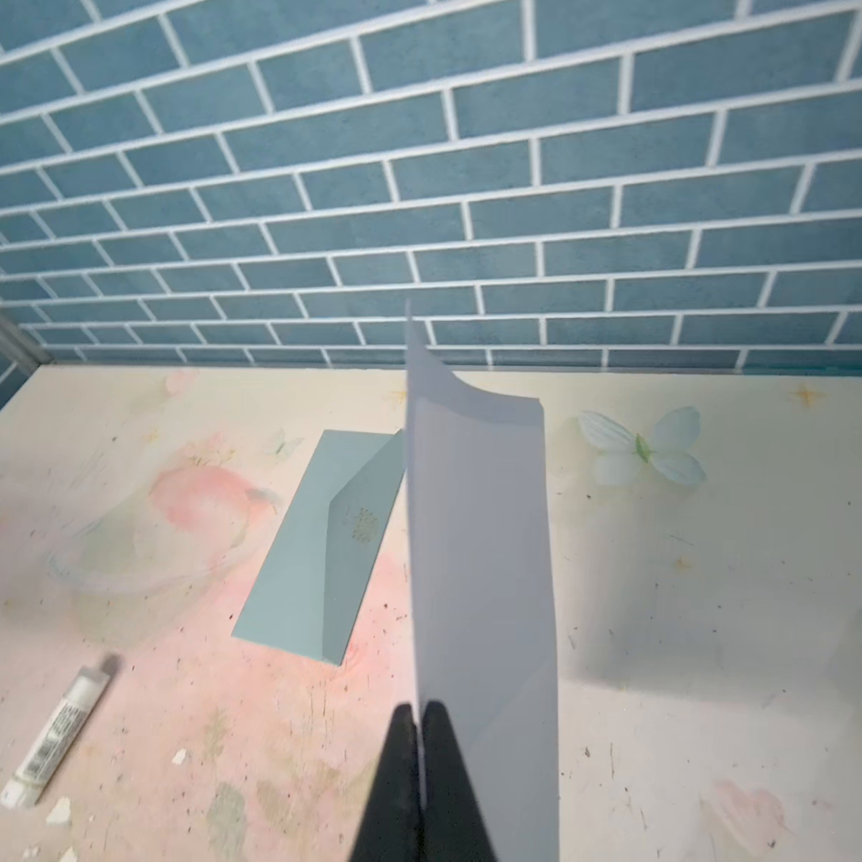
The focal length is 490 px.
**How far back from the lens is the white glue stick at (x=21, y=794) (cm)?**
37.4 cm

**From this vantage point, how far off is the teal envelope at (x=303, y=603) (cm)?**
43.2 cm

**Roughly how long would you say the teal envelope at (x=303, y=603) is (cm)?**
21.6 cm

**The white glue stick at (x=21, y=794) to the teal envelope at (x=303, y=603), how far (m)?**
0.246 m

